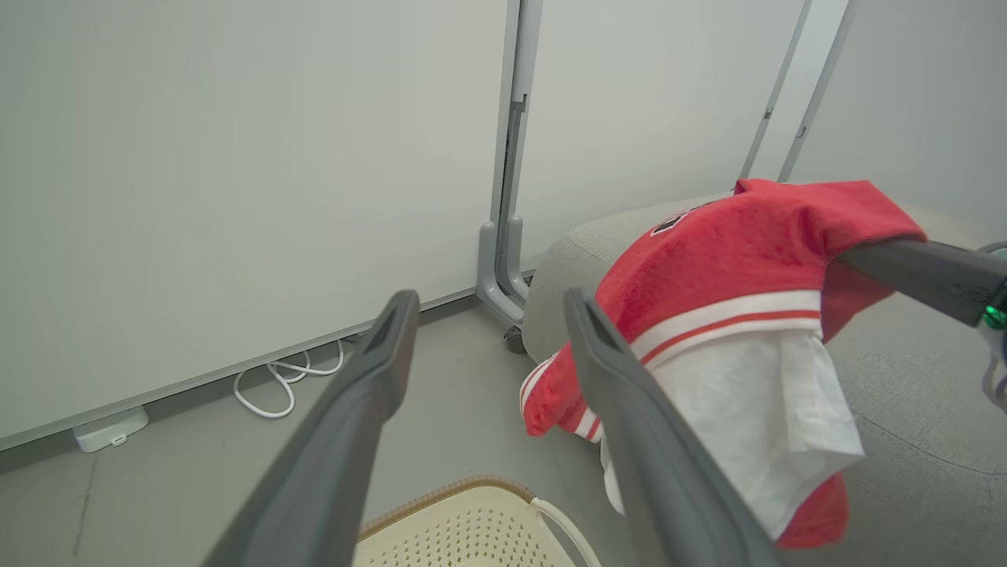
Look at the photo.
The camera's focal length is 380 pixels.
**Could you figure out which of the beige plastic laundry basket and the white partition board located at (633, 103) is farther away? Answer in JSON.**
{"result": "white partition board"}

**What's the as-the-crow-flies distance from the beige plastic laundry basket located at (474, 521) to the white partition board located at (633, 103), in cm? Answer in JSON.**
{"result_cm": 93.2}

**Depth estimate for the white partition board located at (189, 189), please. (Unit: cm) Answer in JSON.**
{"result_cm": 49.9}

